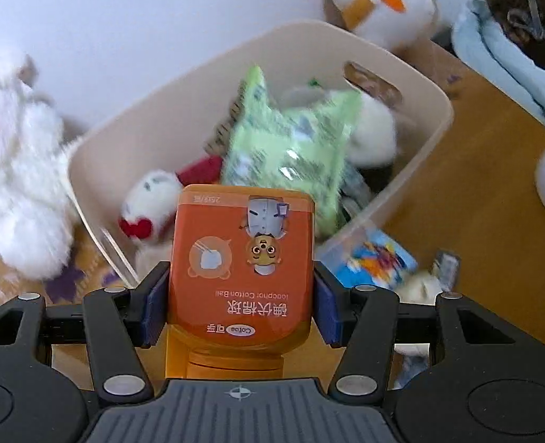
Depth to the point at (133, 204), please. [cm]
Estimated at 35.5 cm.
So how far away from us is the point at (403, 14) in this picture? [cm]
I'd say 45.0 cm.
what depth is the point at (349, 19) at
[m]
0.479 m.
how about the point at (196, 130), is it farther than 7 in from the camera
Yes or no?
Yes.
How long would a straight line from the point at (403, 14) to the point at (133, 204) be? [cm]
About 41.3 cm apart.
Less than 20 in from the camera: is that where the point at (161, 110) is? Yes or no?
Yes.
